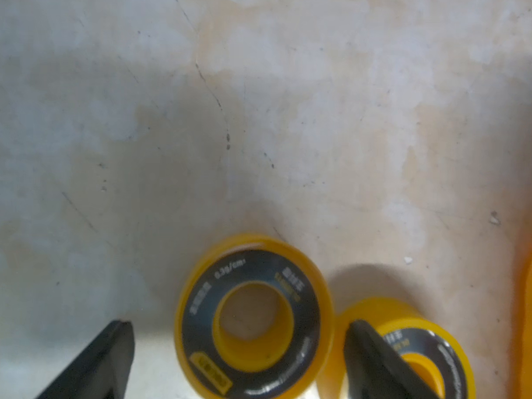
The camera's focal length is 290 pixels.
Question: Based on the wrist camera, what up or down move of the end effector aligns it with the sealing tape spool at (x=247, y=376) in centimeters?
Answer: down by 2.0 cm

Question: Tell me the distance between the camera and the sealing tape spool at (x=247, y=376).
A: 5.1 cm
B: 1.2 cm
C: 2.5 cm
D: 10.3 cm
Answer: D: 10.3 cm

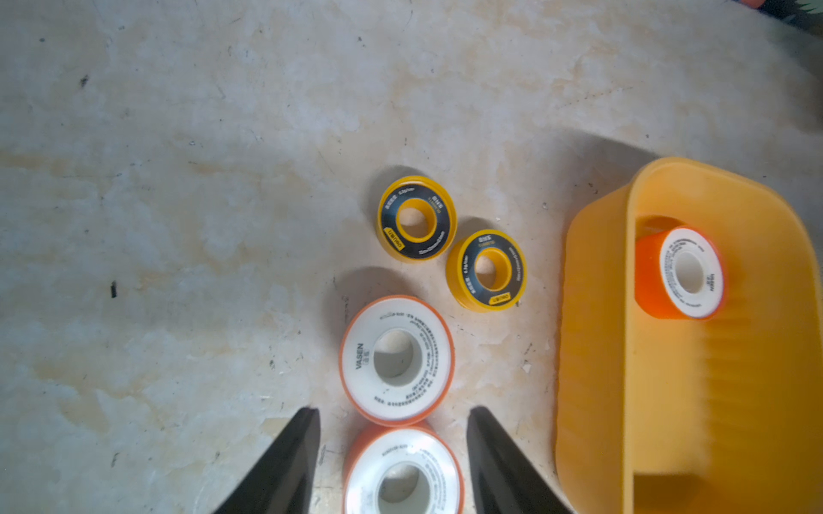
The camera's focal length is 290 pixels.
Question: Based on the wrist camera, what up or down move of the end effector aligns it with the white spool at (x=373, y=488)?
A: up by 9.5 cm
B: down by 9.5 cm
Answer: B: down by 9.5 cm

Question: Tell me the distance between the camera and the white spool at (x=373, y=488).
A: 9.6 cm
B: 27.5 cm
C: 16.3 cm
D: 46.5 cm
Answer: C: 16.3 cm

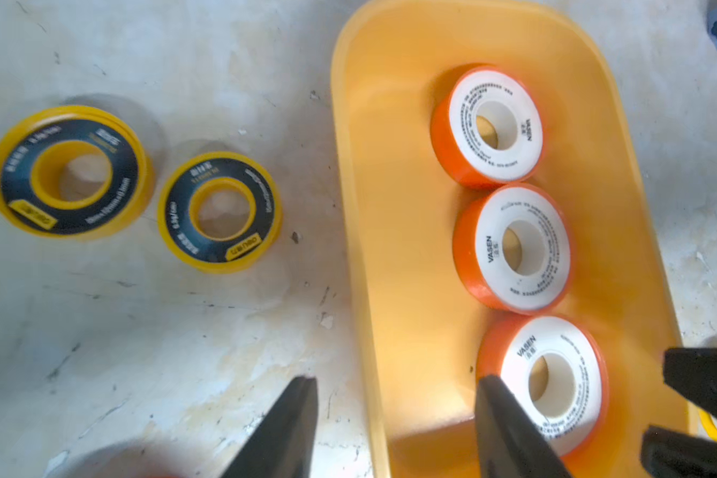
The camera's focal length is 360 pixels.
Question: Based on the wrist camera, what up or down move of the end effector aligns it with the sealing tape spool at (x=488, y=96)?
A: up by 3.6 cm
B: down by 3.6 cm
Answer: A: up by 3.6 cm

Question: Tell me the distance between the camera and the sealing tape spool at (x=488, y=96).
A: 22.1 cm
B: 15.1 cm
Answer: A: 22.1 cm

